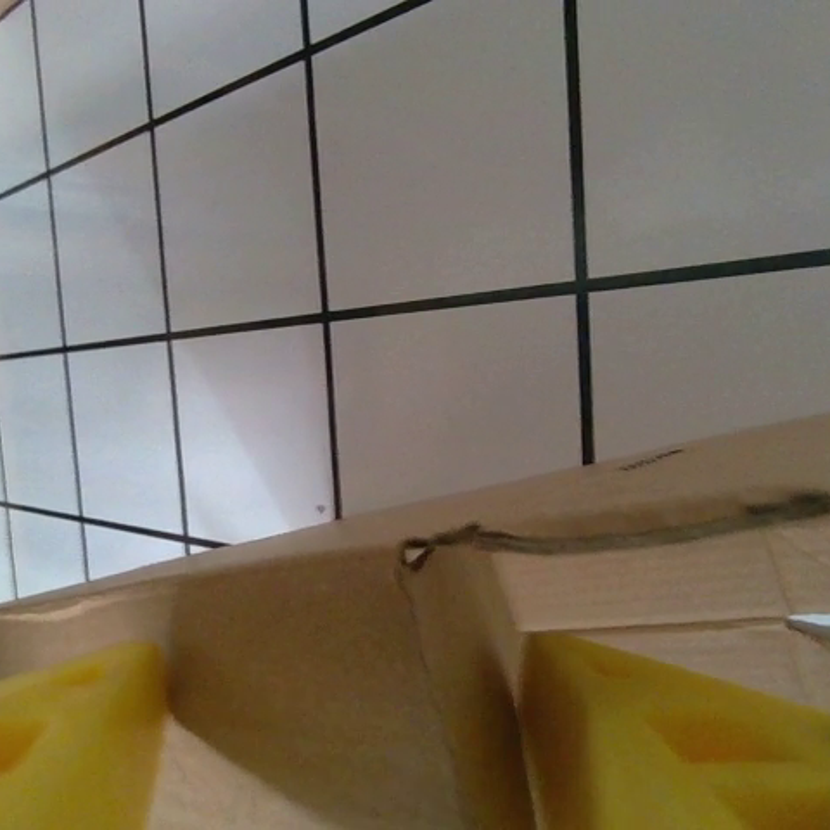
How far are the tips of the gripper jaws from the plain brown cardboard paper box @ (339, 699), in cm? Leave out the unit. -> 1.8
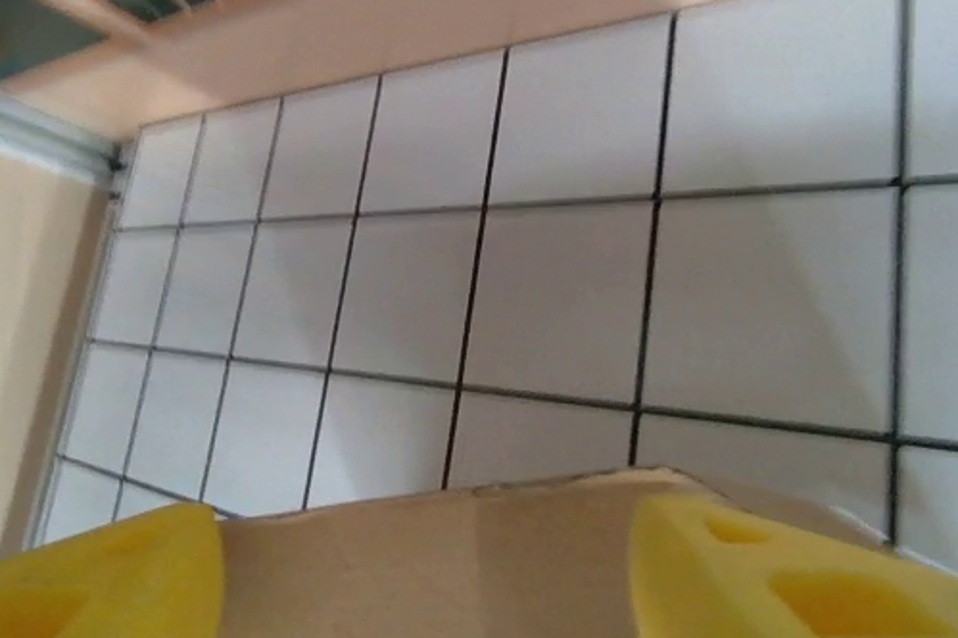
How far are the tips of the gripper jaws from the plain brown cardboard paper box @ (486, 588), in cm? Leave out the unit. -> 12.2
